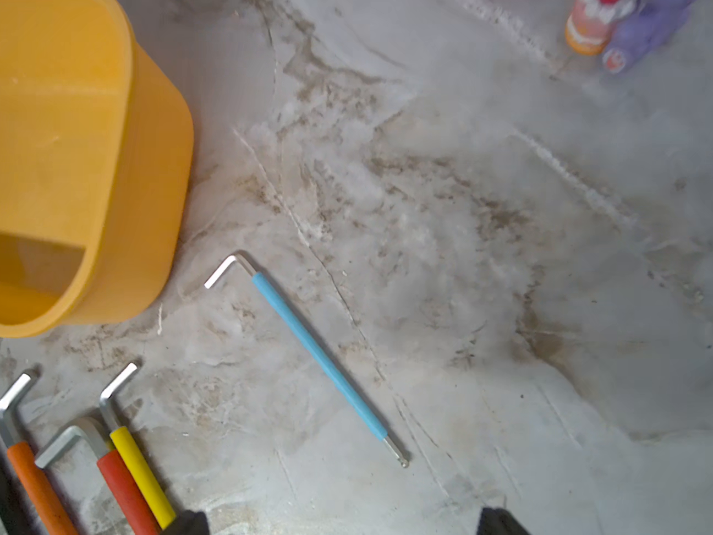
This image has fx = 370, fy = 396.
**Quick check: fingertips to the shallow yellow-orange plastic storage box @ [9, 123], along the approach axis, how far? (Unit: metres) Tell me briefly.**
About 0.232 meters along the axis.

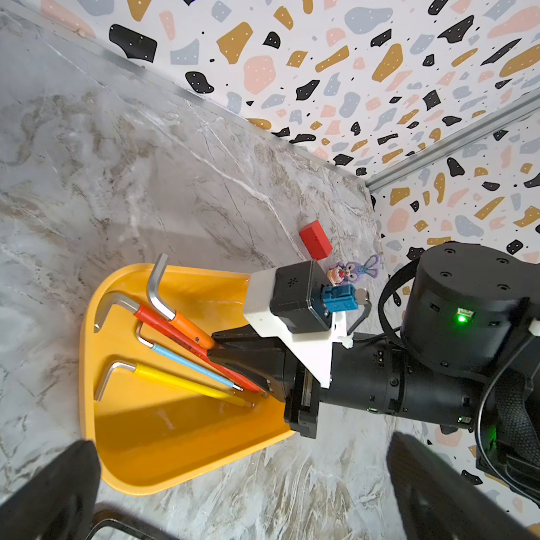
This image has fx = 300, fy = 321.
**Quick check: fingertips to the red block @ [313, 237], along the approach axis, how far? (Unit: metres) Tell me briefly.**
About 0.422 meters along the axis.

